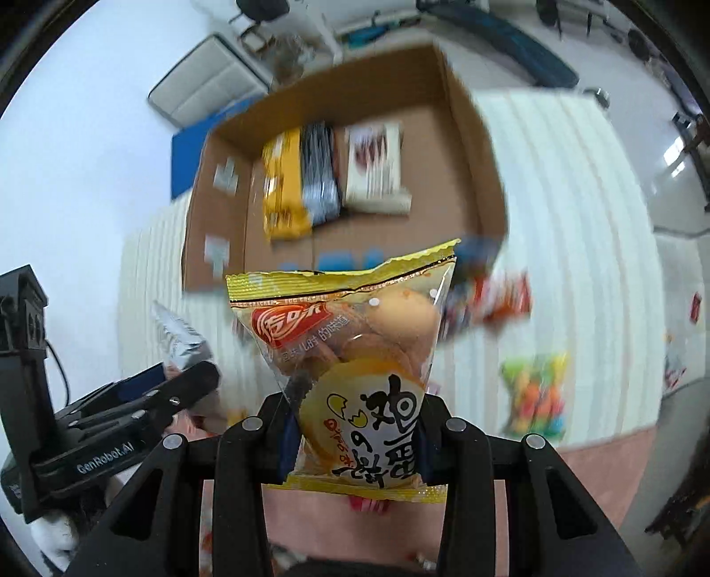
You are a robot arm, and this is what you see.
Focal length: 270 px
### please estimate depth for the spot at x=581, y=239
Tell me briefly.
Its depth is about 0.278m.

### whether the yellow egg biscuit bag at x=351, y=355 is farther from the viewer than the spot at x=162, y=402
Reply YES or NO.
NO.

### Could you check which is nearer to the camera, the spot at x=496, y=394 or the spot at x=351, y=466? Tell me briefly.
The spot at x=351, y=466 is closer.

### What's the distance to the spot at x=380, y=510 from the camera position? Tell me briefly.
Estimated at 0.288m.

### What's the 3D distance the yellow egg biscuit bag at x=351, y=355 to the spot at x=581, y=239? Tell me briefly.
I'd say 0.397m.

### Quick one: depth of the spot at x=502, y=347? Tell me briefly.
About 0.316m.

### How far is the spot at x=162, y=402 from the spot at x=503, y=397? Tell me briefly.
~0.377m

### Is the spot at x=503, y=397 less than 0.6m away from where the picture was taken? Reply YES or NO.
YES.

